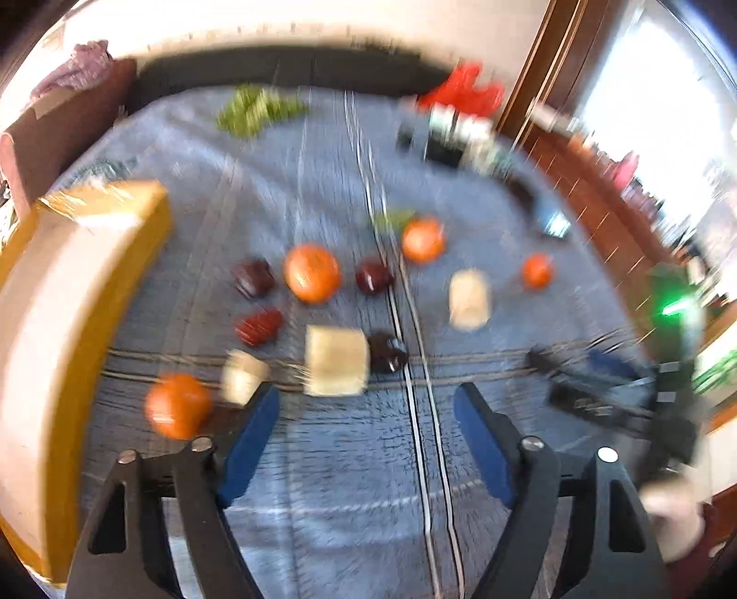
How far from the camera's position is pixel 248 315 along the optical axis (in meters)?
0.178

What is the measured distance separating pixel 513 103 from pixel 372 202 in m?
1.583

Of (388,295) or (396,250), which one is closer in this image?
(388,295)

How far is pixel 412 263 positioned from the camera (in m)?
0.239

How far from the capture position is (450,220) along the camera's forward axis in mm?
292

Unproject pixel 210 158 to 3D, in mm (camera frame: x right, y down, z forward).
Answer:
(-188, -183, 267)

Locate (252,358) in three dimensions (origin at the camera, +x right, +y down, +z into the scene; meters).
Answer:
(-0.060, 0.025, 0.138)

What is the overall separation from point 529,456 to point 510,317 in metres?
0.191

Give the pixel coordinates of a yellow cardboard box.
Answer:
(69,286)

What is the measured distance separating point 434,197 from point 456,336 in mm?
184

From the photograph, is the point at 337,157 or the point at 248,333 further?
the point at 337,157

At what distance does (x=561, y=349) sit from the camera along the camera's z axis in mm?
221

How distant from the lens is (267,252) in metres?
0.211

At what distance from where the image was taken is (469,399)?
0.318 ft

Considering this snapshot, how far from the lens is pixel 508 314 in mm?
233

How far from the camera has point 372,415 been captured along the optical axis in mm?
160

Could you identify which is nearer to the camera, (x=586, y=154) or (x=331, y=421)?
(x=331, y=421)

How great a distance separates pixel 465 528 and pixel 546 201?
48.9cm
